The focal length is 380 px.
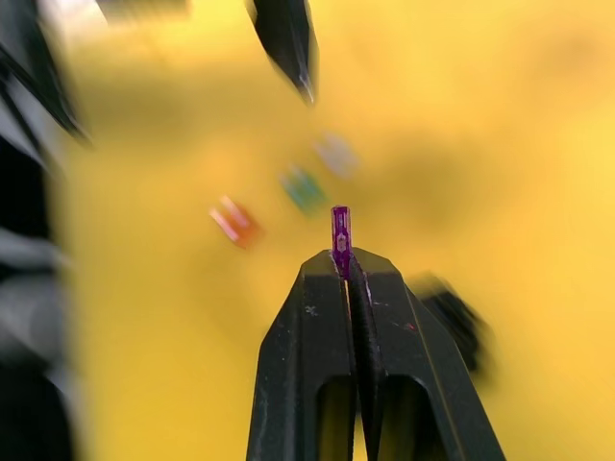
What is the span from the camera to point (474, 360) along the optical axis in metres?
0.180

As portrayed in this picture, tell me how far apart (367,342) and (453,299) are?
4.92 inches

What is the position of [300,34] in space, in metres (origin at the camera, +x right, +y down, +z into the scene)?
(-0.004, -0.075, 0.142)

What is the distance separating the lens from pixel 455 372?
0.060 metres

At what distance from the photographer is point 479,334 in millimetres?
174

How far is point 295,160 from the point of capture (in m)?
0.243

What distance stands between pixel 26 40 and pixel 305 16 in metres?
0.095

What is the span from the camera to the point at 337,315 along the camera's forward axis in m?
0.066

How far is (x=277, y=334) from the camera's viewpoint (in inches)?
2.61

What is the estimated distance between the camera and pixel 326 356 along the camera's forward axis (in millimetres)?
60

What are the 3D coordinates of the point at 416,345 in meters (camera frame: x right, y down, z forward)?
(0.018, 0.019, 0.062)

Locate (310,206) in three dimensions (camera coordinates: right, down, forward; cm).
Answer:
(0.1, -1.3, 22.9)

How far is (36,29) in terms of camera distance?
0.364ft

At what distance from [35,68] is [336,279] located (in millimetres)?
111

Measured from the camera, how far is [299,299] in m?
0.072
